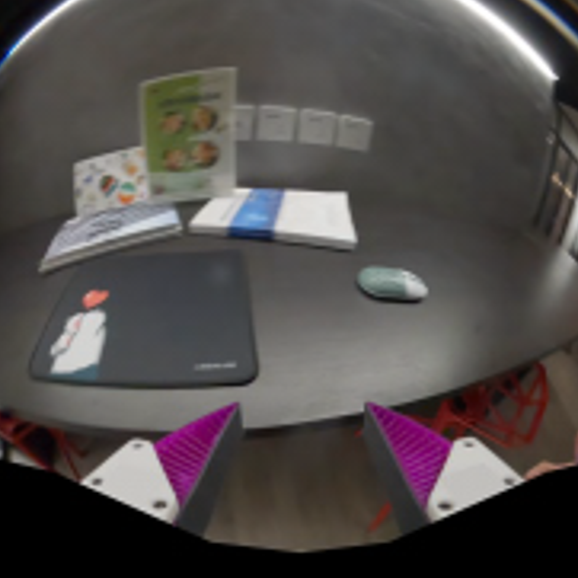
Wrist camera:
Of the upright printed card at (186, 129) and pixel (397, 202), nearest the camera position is the upright printed card at (186, 129).
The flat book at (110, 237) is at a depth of 417 millimeters.
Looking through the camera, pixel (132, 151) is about 543 millimeters away.
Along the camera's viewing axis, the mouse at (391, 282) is 385 millimeters out.
